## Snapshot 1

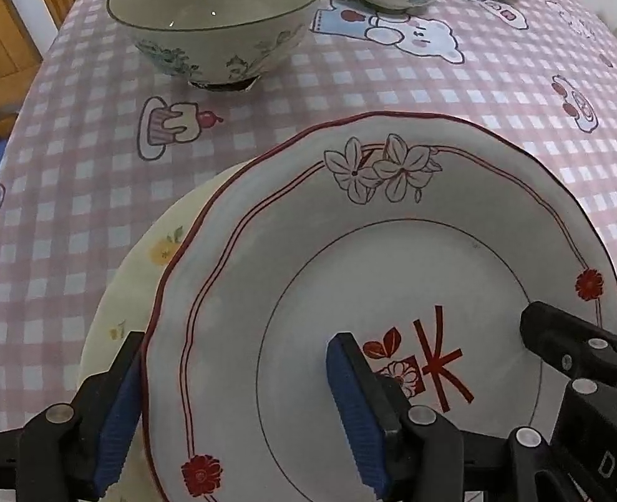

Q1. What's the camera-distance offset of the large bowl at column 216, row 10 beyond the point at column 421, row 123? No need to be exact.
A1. 0.09 metres.

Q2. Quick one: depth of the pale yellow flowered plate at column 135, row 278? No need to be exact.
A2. 0.13 metres.

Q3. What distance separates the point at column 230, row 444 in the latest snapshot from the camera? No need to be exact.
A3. 0.10 metres.

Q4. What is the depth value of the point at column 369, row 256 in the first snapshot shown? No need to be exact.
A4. 0.14 metres.

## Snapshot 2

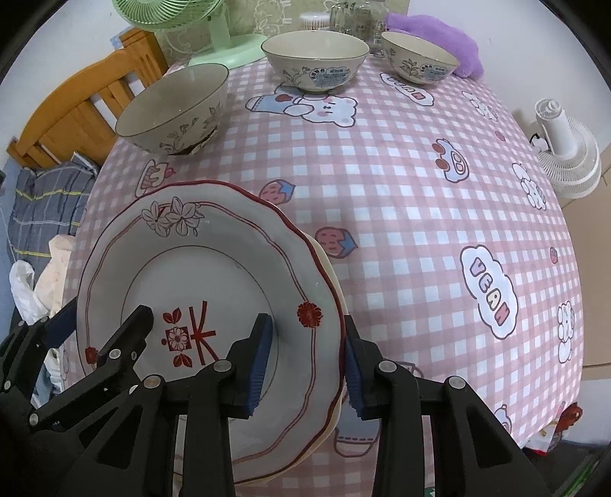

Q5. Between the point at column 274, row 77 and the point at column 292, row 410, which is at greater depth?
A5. The point at column 274, row 77.

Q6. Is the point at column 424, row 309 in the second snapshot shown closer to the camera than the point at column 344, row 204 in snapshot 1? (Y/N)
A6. N.

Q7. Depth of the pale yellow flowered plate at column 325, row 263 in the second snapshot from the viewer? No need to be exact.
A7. 0.11 metres.

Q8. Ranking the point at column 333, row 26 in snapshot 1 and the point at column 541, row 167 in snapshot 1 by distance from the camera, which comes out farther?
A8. The point at column 333, row 26 in snapshot 1.

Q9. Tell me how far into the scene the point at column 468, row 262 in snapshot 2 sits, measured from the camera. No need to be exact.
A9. 0.17 metres.

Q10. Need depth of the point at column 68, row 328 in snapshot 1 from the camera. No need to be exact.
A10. 0.16 metres.

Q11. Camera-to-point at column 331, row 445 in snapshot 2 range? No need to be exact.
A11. 0.13 metres.

